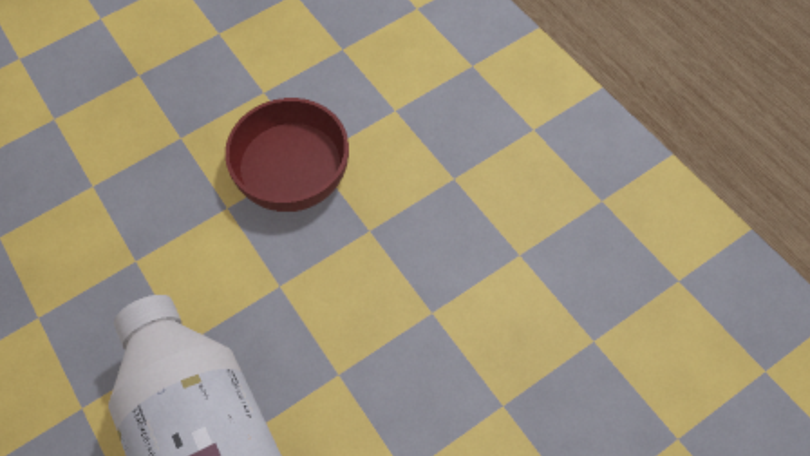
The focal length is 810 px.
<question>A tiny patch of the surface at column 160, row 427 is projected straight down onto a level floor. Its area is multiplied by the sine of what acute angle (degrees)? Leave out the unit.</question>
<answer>73</answer>
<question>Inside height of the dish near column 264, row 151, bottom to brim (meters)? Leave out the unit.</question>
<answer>0.02</answer>
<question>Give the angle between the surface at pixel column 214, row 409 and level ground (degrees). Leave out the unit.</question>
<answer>28</answer>
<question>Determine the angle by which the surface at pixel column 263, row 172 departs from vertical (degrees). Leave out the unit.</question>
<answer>90</answer>
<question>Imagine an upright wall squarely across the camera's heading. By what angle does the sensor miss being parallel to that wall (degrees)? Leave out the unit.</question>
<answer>63</answer>
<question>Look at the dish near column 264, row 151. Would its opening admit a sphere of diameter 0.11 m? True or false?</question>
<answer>False</answer>
